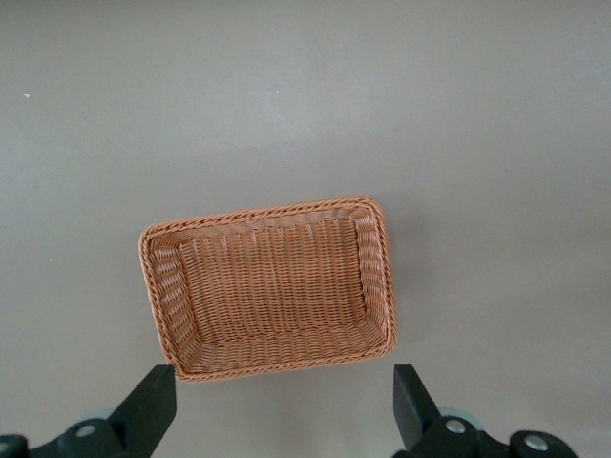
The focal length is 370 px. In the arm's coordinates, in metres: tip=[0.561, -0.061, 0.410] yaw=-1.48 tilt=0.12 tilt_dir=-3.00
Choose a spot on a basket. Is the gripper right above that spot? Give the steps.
Basket: pixel (277, 288)
Spot straight below the gripper: (299, 220)
Offset right in the picture ≈ -0.038 m
Offset up in the picture ≈ -0.110 m
Picture right, in the arm's axes = (cos(yaw), sin(yaw)) = (cos(-1.48), sin(-1.48)) = (0.091, -0.996)
Picture up, in the arm's axes = (-sin(yaw), cos(yaw)) = (0.996, 0.091)
Move = offset right × picture right + offset up × picture up = -0.038 × (0.091, -0.996) + (-0.110) × (0.996, 0.091) = (-0.113, 0.028) m
Target = tip + move = (0.561, -0.061) + (-0.113, 0.028) = (0.448, -0.033) m
Distance to move = √((-0.113)² + 0.028²) = 0.116 m
Lined up (within 0.02 m)? 0.116 ≥ 0.02, so no
